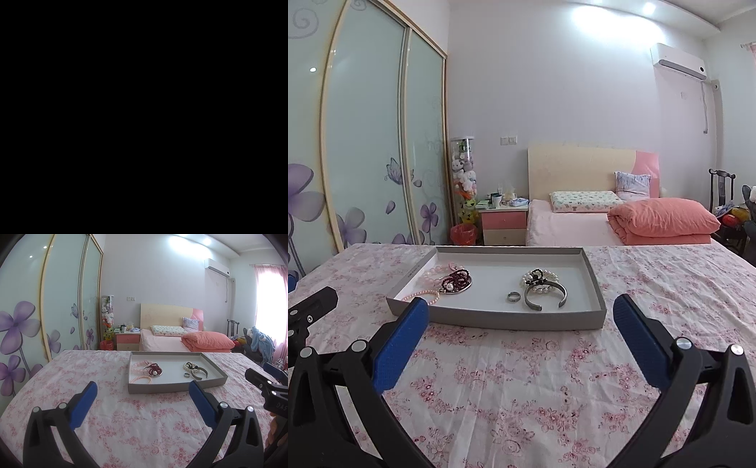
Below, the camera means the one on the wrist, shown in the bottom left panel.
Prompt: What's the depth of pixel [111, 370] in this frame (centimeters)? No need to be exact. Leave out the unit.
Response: 37

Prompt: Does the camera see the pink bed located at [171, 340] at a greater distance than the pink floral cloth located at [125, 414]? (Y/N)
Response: Y

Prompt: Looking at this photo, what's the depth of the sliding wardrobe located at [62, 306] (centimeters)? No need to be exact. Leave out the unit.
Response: 88

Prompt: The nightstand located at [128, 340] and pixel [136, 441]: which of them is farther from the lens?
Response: nightstand located at [128, 340]

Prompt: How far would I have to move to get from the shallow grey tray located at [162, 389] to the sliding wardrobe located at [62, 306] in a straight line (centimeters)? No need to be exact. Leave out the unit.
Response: 125

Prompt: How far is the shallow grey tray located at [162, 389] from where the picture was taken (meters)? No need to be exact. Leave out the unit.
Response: 0.27

